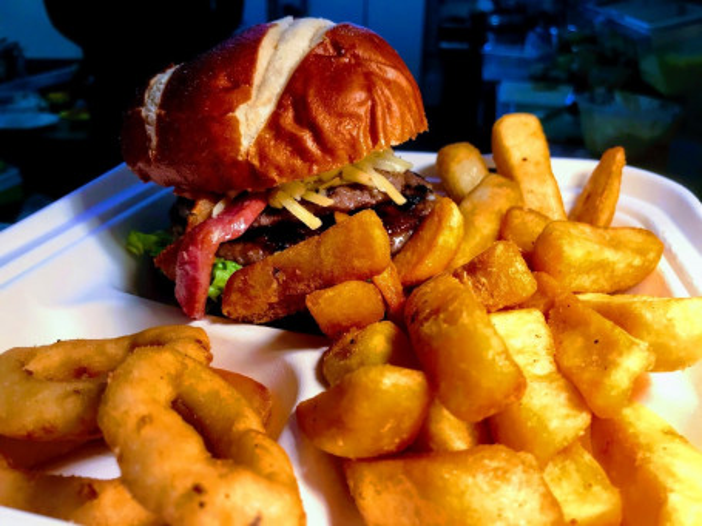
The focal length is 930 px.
Distance from the burger at (276, 147) to the browned bun crust at (298, 128), in centimetres? No need to be exact. Answer in a sentence.
The estimated distance from the burger at (276, 147) to the browned bun crust at (298, 128) is 1cm.

Which lies at a shorter distance from the camera: the battered onion ring at (184, 451) or the browned bun crust at (298, 128)? Answer in a sentence.
Comparing how far the battered onion ring at (184, 451) and the browned bun crust at (298, 128) are from the camera, the nearer is the battered onion ring.

I want to know how far the beef patty at (344, 202) is from the camera. Answer in centimetres. No need to be exact. Answer in a sentence.
The camera sees the beef patty at (344, 202) at a depth of 36cm.

Find the real distance, not the image one, between the chunky chip at (307, 269) and the surface at (486, 287). Answer in centimetres. No need to be exact. Answer in a sentence.
The Euclidean distance from the chunky chip at (307, 269) to the surface at (486, 287) measures 6cm.

Determine the distance from the beef patty at (344, 202) to the battered onion ring at (184, 451). Answer in centimetres. No need to be exact. Answer in a sentence.
The beef patty at (344, 202) and the battered onion ring at (184, 451) sit about 15cm from each other.

Please give distance of the surface at (202, 236) from the surface at (489, 293). Answer in centimetres. No need to be exact. Answer in a sentence.
The estimated distance from the surface at (489, 293) to the surface at (202, 236) is 11cm.

Need to know how much deeper the surface at (202, 236) is than the surface at (489, 293). Answer in centimetres. No need to be exact. Answer in a sentence.
Subtracting the depth of the surface at (489, 293) from that of the surface at (202, 236) gives 5cm.

